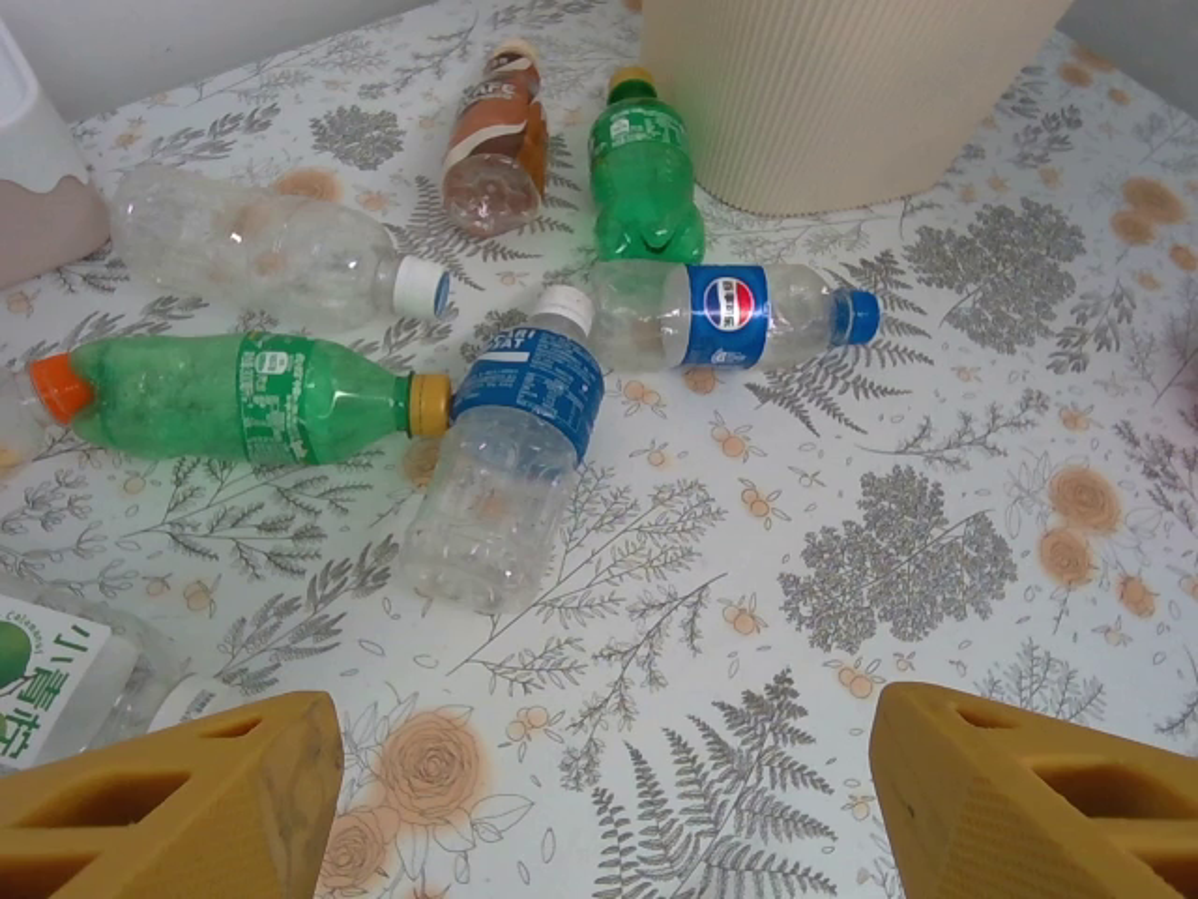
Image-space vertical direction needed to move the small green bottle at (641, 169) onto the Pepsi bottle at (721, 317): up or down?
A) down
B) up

A

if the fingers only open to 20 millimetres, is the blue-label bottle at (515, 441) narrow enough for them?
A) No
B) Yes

A

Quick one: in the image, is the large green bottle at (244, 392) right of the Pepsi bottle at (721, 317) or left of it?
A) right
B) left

B

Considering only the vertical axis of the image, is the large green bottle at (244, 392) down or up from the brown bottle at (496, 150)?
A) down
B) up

A

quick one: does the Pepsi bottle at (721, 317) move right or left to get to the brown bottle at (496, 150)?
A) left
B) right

A

